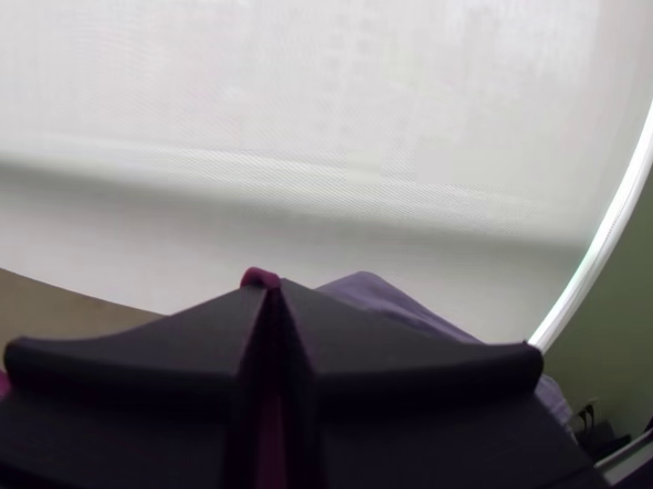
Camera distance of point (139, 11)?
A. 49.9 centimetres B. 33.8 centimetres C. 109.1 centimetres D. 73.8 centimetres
B
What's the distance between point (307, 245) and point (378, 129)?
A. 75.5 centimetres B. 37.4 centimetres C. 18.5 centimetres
C
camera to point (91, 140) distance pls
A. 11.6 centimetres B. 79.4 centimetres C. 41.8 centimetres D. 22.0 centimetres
C
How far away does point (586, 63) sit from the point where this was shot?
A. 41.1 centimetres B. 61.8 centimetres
A
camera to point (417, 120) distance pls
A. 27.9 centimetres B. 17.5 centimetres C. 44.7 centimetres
C
